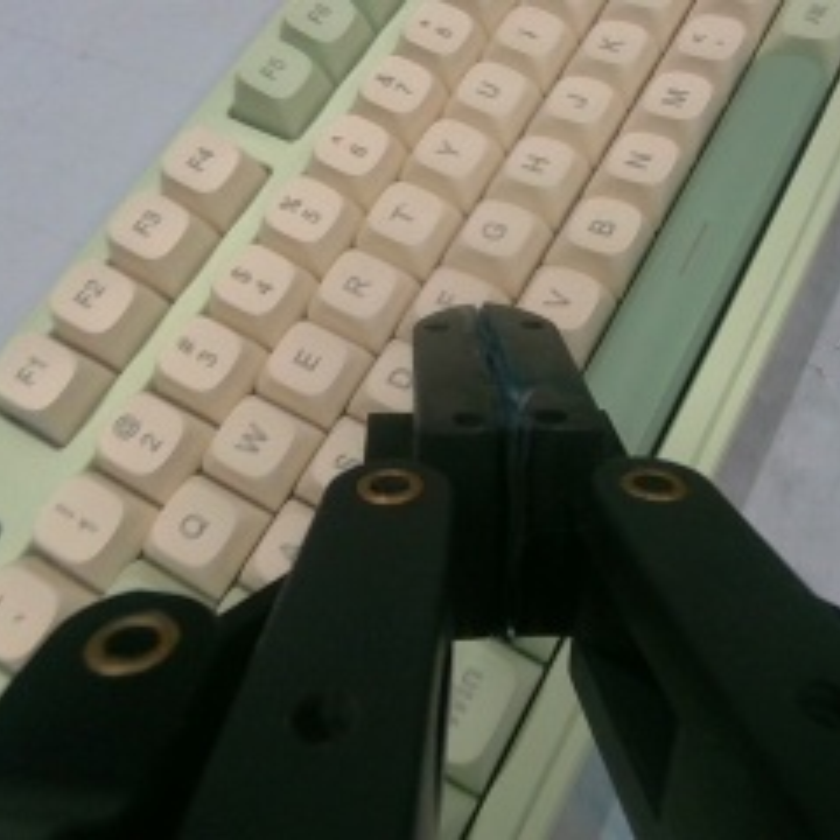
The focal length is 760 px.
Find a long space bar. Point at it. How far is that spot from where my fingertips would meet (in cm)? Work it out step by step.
Where the fingertips would meet: at (471, 388), depth ≈ 10.8 cm
Long space bar: at (663, 327), depth ≈ 14.3 cm
Ahead = object depth - fingertip depth = 14.3 - 10.8 = 3.5 cm
Right of the fingertips ≈ 3.8 cm
Down from the fingertips ≈ -1.3 cm
Distance = √(ahead² + right² + down²) = √(3.5² + 3.8² + (-1.3)²) = 5.3 cm
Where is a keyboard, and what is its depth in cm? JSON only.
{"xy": [575, 159], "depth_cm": 16.0}
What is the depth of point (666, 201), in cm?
15.7
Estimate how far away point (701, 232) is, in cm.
14.9
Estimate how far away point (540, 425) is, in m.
0.09
